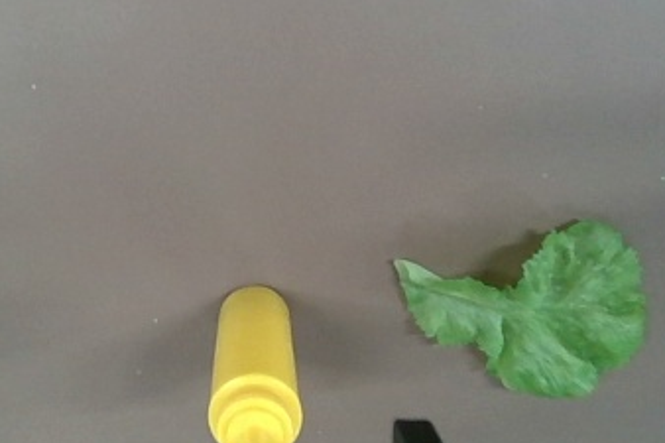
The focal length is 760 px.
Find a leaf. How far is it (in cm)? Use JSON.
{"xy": [567, 323], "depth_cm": 49.9}
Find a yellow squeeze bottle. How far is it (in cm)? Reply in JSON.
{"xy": [252, 412], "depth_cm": 36.6}
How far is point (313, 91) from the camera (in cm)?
48.6
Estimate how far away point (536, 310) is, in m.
0.495
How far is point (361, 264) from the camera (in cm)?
50.9
